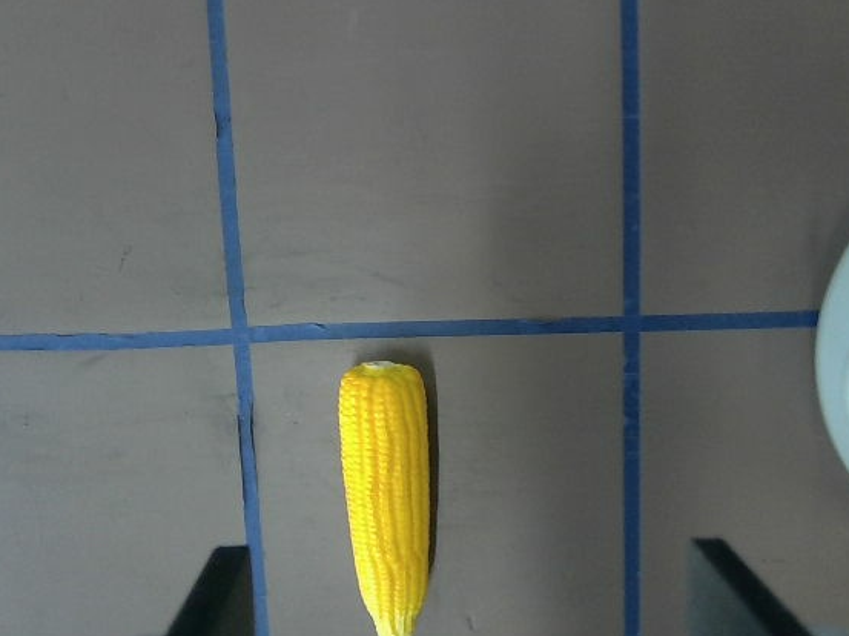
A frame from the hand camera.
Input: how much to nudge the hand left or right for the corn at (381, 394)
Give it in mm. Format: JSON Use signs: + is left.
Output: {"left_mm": 27}
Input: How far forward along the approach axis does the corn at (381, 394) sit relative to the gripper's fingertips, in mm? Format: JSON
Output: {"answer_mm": 237}
